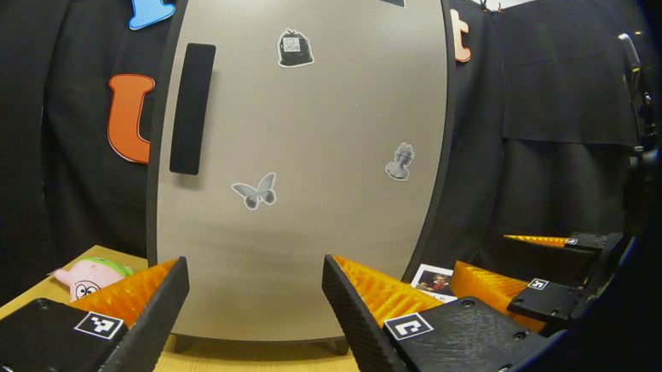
the point at <413, 195> camera depth: 39 cm.
the point at <418, 277> z distance from camera: 70 cm.
distance between the point at <413, 195> and the point at <274, 243>: 21 cm.
measured depth of the point at <146, 104>: 62 cm.
